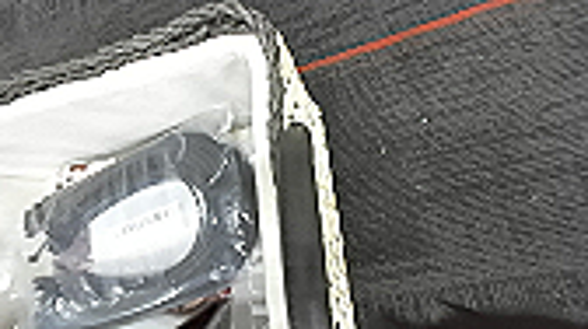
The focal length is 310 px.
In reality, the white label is 0.08 m wide.
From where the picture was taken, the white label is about 0.29 m away.
